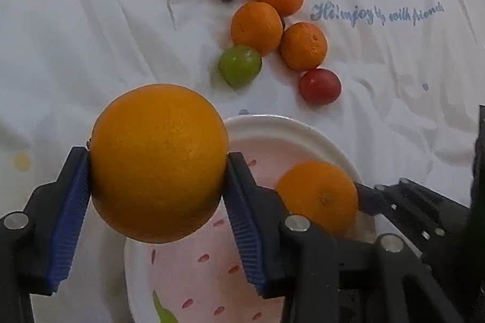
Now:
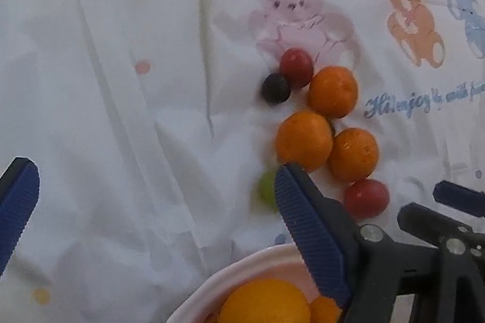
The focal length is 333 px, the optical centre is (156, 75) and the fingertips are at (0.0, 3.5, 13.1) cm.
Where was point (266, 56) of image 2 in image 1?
out of view
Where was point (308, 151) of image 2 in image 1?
[261, 32]
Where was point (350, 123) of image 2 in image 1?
[298, 20]
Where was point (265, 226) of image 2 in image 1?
[227, 100]
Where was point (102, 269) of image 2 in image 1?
[77, 136]
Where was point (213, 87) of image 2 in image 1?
out of view
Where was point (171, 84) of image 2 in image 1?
out of view
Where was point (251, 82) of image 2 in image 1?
out of view
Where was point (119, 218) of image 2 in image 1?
[89, 85]
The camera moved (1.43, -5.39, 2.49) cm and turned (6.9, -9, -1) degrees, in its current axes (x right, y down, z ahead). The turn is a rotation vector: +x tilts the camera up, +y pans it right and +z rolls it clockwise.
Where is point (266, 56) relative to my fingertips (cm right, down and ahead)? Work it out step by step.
In image 1: out of view, so can't triangulate
Depth by eye ≈ 26.7 cm
Right of the camera ≈ 9.2 cm
Down from the camera ≈ -1.6 cm
From the fingertips = (right, down, depth) − fingertips = (9.2, -1.6, 26.7) − (0.0, 3.5, 13.1) = (9.2, -5.1, 13.6) cm
Between the fingers? no
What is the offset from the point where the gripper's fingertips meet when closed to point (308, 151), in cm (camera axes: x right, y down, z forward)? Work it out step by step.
In image 1: (261, 32)
Lens distortion: too large to triangulate
Depth by eye ≈ 20.8 cm
Right of the camera ≈ 10.5 cm
Down from the camera ≈ 5.3 cm
From the fingertips = (right, down, depth) − fingertips = (10.5, 5.3, 20.8) − (0.0, 3.5, 13.1) = (10.5, 1.8, 7.7) cm
Between the fingers? no
